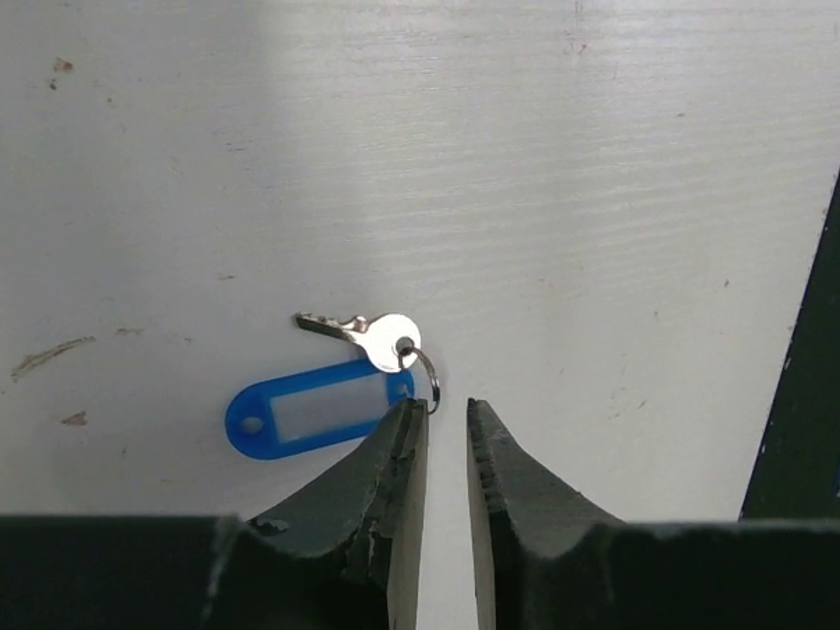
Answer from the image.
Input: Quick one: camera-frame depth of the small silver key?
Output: 15.5 cm
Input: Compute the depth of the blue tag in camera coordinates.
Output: 15.7 cm
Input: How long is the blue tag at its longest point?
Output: 4.9 cm
